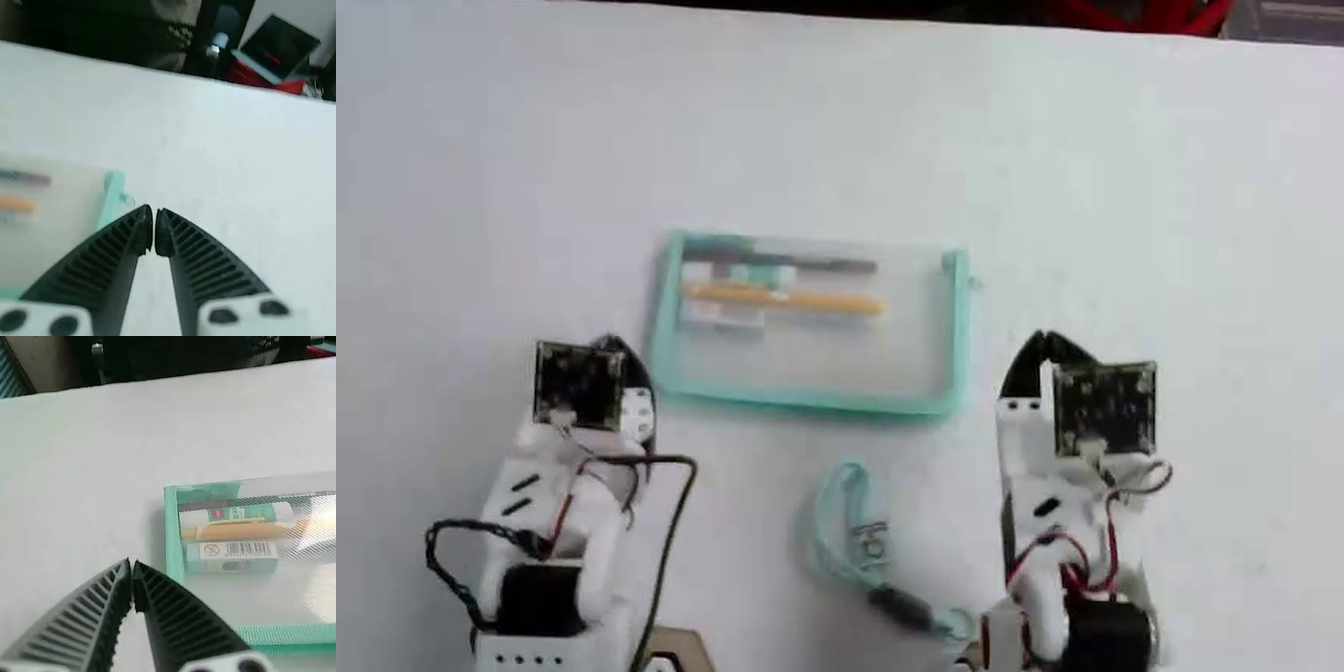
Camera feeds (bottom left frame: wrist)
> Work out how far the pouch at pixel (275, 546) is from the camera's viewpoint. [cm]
23.5 centimetres
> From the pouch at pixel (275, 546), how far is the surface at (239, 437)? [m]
0.141 metres
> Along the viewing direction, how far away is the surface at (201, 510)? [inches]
10.4 inches
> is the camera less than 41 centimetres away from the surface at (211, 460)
yes
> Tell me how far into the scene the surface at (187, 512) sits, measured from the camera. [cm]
26.6 centimetres
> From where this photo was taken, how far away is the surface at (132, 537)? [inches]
10.1 inches
